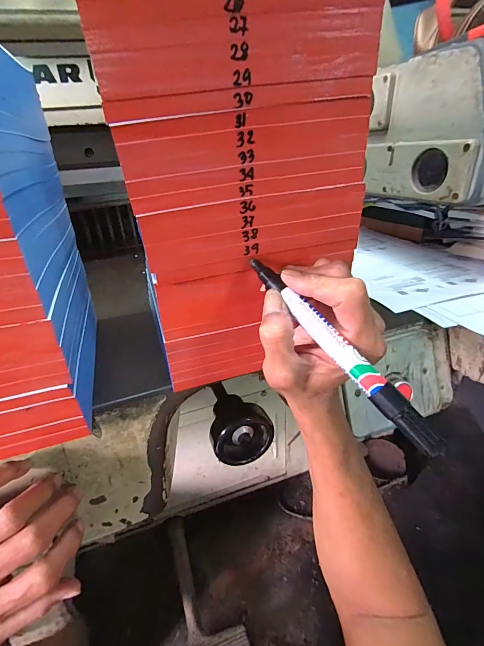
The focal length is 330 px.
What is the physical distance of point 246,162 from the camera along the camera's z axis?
0.688ft

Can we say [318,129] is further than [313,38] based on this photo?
Yes

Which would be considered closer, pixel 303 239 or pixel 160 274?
pixel 160 274

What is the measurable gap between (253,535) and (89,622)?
47.1 centimetres

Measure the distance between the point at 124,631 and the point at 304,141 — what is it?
43.69 inches

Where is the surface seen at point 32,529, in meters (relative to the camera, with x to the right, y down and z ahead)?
(-0.140, 0.136, 0.214)

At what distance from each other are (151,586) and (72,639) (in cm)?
24.1

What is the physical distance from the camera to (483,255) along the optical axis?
1.625 ft

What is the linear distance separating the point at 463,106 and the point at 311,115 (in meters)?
0.295

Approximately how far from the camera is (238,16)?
6.55 inches

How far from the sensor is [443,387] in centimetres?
40.5

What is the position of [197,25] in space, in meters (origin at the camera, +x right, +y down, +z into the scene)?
(-0.023, -0.154, 0.163)

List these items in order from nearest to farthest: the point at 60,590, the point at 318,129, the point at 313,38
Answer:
1. the point at 313,38
2. the point at 318,129
3. the point at 60,590

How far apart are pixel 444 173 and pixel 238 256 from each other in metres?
0.334

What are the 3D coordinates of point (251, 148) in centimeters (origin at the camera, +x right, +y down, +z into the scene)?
(0.5, -11.1, 20.6)

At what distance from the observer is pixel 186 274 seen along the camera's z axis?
23.5 centimetres

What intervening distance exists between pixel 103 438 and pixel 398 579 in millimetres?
283

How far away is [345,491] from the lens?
0.296m

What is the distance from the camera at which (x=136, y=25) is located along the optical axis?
154mm

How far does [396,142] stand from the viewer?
465 millimetres

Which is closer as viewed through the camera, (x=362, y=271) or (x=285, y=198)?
(x=285, y=198)

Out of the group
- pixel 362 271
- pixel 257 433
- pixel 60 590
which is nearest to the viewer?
pixel 60 590

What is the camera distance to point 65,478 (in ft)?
0.890
